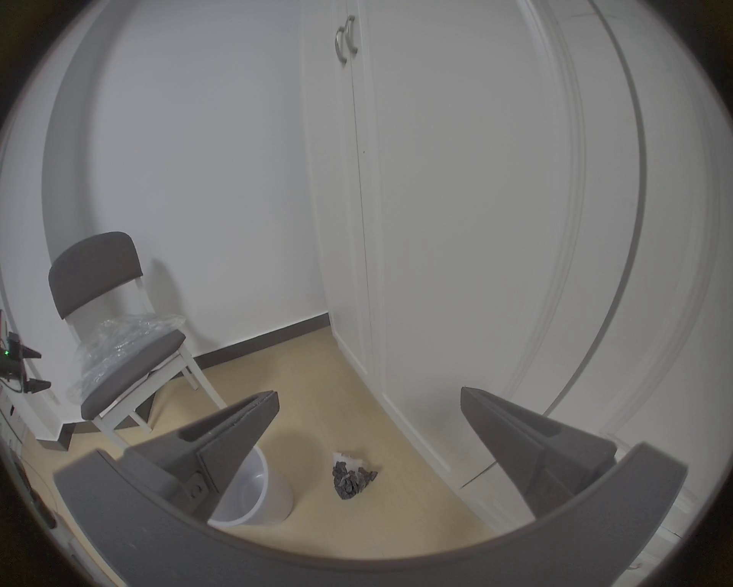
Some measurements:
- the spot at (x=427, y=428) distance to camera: 0.40 metres
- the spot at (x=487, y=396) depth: 0.07 metres
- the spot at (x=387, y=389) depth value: 0.55 metres
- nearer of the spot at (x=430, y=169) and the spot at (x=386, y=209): the spot at (x=430, y=169)
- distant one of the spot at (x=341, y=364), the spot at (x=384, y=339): the spot at (x=341, y=364)
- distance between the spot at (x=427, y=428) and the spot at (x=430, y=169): 0.51 metres
